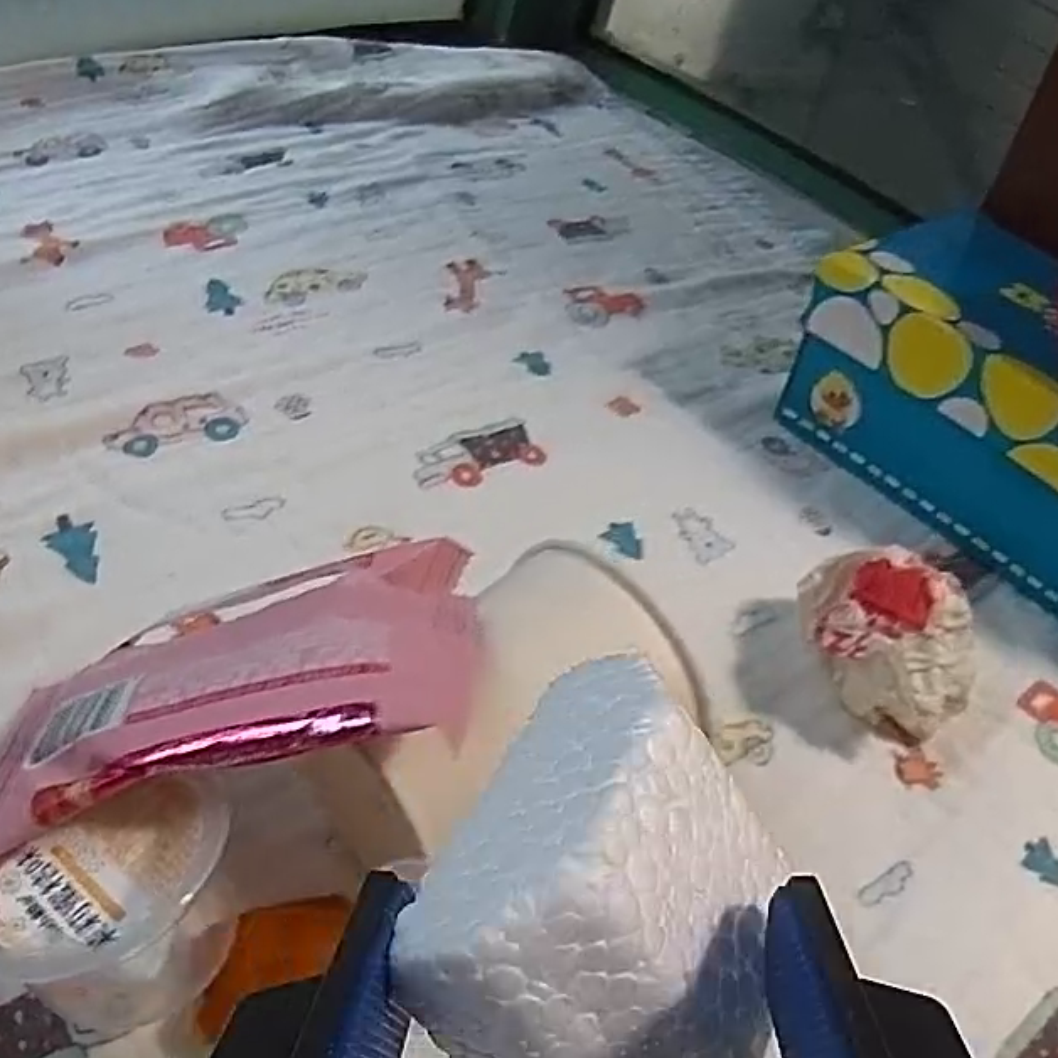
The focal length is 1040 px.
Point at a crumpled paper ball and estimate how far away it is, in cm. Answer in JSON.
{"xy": [892, 632], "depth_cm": 31.3}
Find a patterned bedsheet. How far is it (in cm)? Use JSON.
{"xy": [285, 346], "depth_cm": 40.6}
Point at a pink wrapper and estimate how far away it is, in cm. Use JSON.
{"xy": [251, 683], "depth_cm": 21.2}
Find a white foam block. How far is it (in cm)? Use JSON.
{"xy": [605, 952], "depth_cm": 10.9}
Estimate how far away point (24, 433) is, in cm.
33.4
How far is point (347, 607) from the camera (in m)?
0.233
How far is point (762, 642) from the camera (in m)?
0.353
